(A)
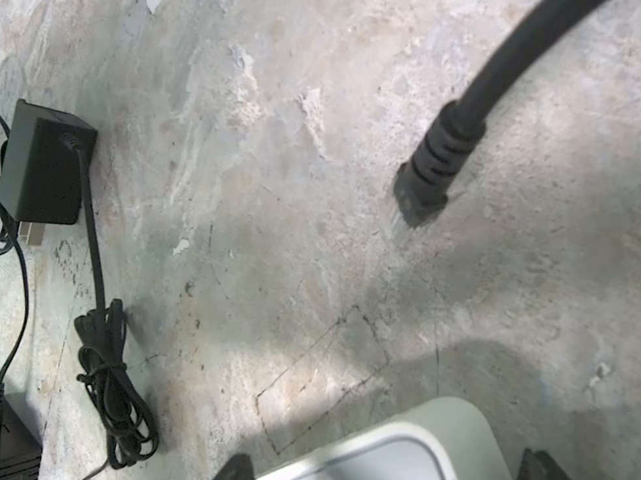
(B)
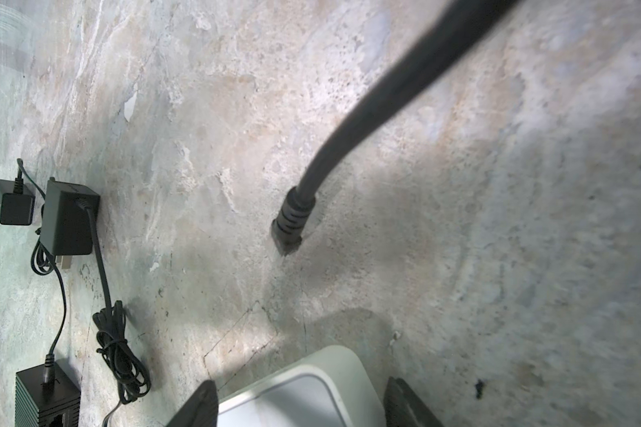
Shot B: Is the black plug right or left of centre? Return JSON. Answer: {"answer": "left"}
